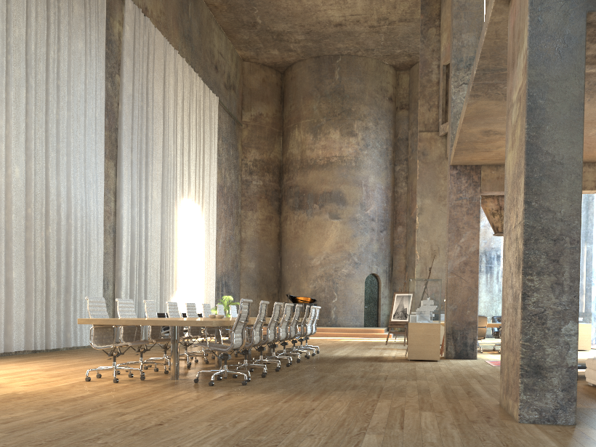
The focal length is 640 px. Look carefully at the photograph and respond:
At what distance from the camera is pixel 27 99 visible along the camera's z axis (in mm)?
12569

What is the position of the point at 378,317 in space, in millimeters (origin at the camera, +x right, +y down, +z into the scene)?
(3446, 3989, 27086)

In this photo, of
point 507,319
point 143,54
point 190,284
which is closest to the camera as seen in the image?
point 507,319

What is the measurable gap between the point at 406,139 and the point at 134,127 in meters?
14.7

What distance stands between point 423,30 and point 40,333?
14.5m

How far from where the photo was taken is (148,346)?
1553cm

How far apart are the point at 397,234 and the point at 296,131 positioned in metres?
6.18

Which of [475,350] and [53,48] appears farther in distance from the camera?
[53,48]

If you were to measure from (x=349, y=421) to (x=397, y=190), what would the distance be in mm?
24170

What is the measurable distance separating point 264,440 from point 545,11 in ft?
13.1

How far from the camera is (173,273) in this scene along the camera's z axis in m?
19.3

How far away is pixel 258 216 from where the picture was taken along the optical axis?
2815 centimetres

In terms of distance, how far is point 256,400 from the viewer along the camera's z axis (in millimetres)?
6034

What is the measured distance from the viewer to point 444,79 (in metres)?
20.1

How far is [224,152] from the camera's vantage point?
2572 centimetres

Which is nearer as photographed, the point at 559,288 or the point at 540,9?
the point at 559,288

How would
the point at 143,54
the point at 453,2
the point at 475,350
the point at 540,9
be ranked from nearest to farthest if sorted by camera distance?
the point at 540,9 → the point at 475,350 → the point at 453,2 → the point at 143,54

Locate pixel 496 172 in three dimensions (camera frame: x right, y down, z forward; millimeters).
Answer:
(3901, -988, 12796)

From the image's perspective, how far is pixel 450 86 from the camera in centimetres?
1329

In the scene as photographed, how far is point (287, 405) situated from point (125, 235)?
11.4 metres

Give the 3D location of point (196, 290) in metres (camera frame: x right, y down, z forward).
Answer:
(-3.39, 2.23, 21.37)

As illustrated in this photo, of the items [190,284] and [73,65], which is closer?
[73,65]

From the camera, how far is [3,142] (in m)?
11.7
